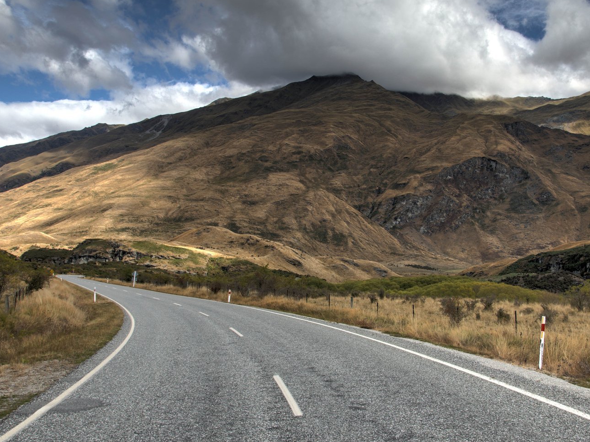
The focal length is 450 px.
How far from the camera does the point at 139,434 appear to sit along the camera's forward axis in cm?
520

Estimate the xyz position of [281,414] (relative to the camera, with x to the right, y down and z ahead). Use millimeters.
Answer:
(-147, 2384, 5688)

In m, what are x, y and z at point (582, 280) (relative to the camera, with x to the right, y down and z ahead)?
(35.75, 7.43, 54.66)

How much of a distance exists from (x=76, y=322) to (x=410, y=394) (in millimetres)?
13340

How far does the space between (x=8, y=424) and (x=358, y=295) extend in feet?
122

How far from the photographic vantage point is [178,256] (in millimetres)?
71084

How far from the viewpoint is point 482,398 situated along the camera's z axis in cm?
629

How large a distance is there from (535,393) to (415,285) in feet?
162

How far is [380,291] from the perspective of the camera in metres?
41.0

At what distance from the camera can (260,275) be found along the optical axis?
122 feet

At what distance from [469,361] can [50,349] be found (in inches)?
371

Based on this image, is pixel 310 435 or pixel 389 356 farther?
pixel 389 356

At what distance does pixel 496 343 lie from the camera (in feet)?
35.5

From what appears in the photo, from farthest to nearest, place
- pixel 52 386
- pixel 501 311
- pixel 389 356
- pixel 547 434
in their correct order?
1. pixel 501 311
2. pixel 389 356
3. pixel 52 386
4. pixel 547 434

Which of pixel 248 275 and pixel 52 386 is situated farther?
pixel 248 275

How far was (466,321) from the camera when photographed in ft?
67.4

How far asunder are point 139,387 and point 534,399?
5.90m

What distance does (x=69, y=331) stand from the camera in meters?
13.9

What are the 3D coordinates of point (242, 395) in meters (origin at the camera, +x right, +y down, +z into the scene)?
(-0.74, 2.51, 6.68)

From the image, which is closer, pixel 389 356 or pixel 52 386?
pixel 52 386

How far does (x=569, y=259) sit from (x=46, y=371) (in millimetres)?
72902

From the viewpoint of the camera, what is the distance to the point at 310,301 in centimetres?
3129

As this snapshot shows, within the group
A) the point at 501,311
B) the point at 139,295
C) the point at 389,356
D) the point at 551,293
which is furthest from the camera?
the point at 551,293
